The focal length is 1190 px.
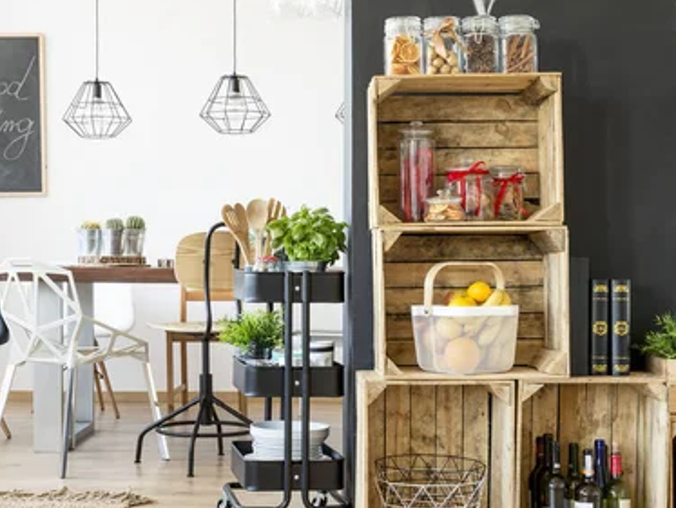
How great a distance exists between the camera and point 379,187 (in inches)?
134

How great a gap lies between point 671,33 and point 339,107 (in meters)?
3.39

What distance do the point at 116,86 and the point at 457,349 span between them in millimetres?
4059

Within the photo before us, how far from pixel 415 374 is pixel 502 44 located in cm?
92

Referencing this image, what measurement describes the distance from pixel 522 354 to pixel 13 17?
4.37 metres

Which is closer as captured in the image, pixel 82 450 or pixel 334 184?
pixel 82 450

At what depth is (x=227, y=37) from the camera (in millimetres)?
6691

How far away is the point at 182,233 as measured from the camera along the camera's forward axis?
21.9 feet

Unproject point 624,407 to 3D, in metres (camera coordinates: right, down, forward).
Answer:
(0.82, 0.44, 3.40)

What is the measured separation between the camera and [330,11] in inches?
209

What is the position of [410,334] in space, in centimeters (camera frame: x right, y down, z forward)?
(21, 23, 341)

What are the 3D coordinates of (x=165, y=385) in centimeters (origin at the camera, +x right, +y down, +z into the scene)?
(-97, 74, 664)

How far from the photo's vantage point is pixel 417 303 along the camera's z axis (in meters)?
3.42

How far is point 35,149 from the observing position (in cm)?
667

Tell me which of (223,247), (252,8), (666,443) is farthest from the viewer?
(252,8)

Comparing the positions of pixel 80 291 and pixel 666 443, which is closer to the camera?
pixel 666 443

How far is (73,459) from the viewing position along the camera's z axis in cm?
475

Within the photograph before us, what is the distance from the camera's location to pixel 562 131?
3345mm

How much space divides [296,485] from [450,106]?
119 centimetres

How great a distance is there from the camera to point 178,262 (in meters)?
4.96

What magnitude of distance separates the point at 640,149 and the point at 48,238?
408 cm

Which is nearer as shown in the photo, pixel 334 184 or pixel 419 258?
pixel 419 258

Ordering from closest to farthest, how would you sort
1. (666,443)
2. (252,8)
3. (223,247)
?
(666,443), (223,247), (252,8)
